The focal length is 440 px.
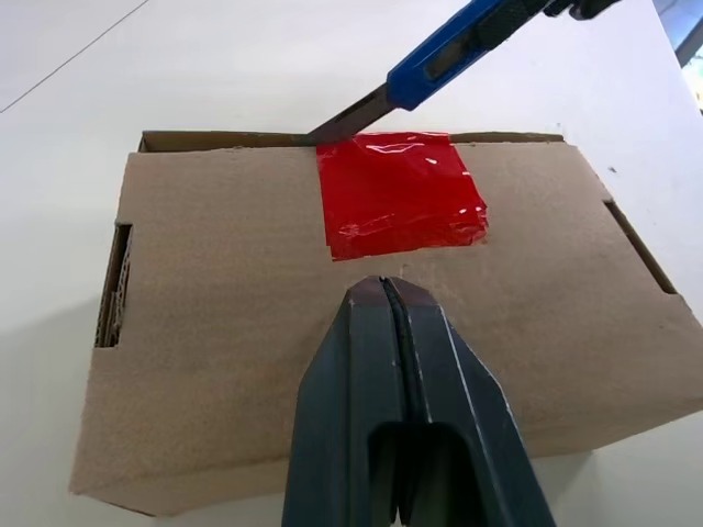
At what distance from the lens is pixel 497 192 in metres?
0.13

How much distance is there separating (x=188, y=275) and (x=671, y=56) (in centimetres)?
43.9

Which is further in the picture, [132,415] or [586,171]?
[586,171]

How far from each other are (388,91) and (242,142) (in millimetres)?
48

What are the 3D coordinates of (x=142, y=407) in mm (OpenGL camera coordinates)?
(-42, -29, -86)

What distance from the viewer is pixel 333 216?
12.0 cm

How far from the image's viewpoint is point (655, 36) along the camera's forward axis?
378 millimetres

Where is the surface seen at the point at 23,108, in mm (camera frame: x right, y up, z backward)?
(-201, 97, -262)

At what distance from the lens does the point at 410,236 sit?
119 millimetres

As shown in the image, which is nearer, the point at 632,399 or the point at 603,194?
the point at 632,399

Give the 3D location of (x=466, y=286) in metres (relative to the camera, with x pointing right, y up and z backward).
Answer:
(0.030, -0.005, -0.112)

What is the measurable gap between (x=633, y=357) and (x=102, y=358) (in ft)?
0.40

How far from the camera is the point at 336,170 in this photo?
0.13 meters

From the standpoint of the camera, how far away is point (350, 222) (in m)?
0.12

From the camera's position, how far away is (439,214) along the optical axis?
0.12 meters

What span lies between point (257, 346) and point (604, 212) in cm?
11.1

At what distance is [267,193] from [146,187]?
3.3cm

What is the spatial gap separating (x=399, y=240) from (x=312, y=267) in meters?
0.03

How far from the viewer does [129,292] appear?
0.332ft

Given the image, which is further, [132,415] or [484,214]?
[484,214]

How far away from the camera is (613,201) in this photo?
0.447 feet
